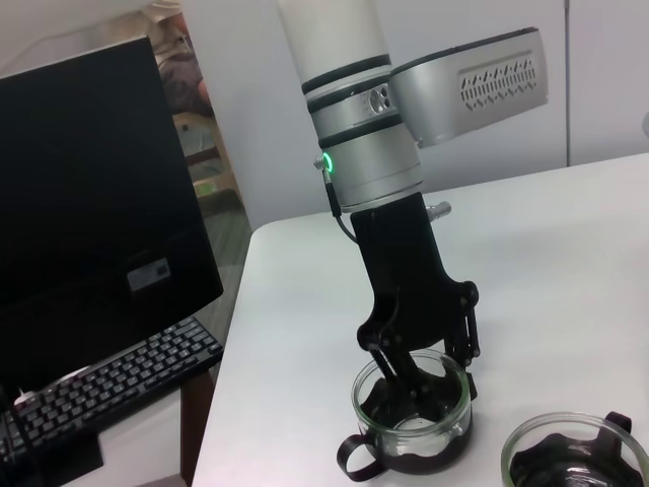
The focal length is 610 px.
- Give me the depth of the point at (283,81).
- It's about 69.3 cm away.
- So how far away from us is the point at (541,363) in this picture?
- About 45.3 cm.
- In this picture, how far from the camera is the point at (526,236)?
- About 59.6 cm from the camera.
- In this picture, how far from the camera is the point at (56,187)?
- Roughly 63.4 cm from the viewpoint.
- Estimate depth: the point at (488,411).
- 42.6 cm.
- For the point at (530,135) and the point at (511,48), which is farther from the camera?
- My answer is the point at (530,135).
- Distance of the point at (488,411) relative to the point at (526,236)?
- approx 22.4 cm
